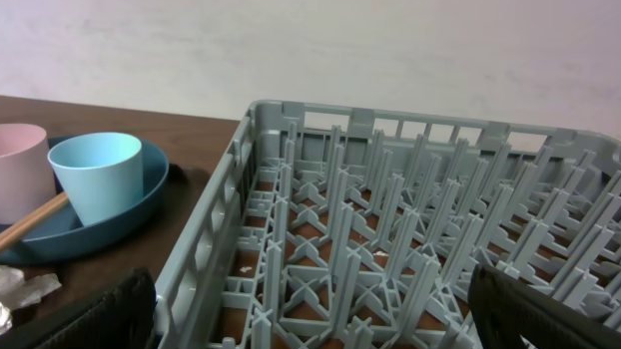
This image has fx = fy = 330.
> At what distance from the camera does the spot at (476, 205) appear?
That's 16.7 inches.
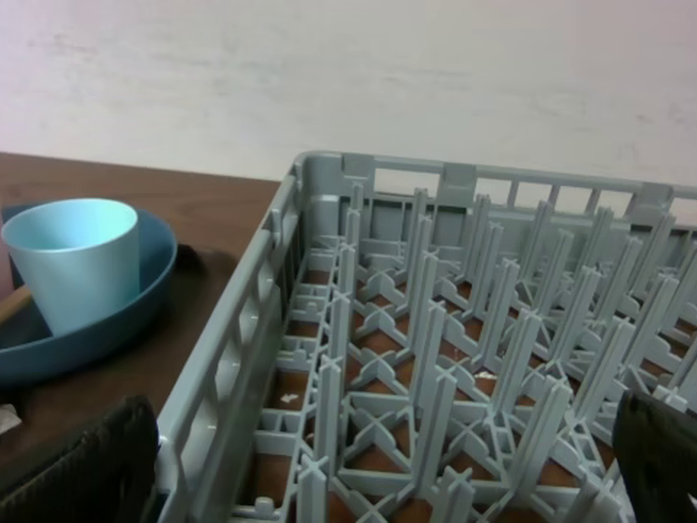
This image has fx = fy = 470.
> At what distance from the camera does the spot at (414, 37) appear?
That's 20.1 inches.
